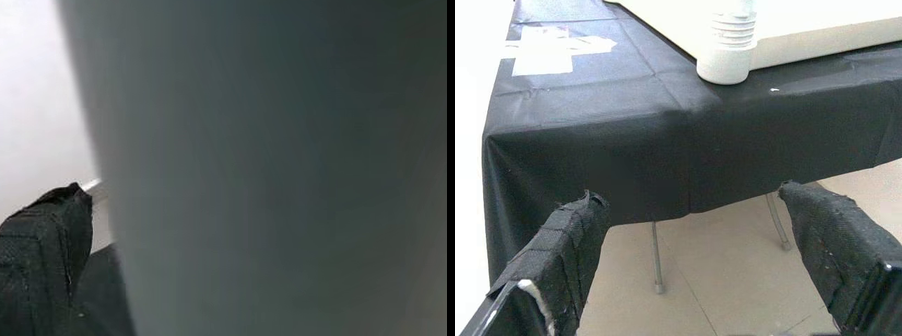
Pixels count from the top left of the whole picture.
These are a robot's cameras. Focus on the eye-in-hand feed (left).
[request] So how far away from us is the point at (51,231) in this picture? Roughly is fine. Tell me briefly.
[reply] The range from the camera to the point at (51,231) is 8 centimetres.
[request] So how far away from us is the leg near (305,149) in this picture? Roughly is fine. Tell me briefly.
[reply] The range from the camera to the leg near (305,149) is 4 centimetres.
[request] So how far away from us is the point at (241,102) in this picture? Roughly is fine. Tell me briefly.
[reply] The range from the camera to the point at (241,102) is 5 centimetres.
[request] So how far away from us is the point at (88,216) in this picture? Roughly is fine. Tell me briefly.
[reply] The range from the camera to the point at (88,216) is 10 centimetres.
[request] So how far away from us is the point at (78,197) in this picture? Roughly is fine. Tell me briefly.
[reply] The range from the camera to the point at (78,197) is 9 centimetres.
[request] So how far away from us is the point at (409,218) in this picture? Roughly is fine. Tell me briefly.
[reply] The range from the camera to the point at (409,218) is 5 centimetres.
